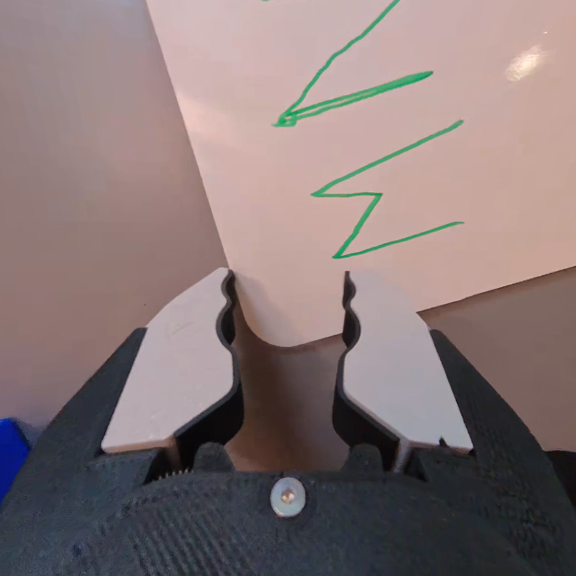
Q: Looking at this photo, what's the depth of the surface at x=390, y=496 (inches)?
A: Approx. 1.9 inches
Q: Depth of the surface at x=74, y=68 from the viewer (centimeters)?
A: Approx. 13.3 centimeters
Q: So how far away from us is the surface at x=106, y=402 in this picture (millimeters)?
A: Approx. 69 millimeters
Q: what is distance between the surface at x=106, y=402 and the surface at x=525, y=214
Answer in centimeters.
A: Approx. 18.9 centimeters
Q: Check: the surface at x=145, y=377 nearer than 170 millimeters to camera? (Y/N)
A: Y
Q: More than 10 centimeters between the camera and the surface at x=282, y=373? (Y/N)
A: Y
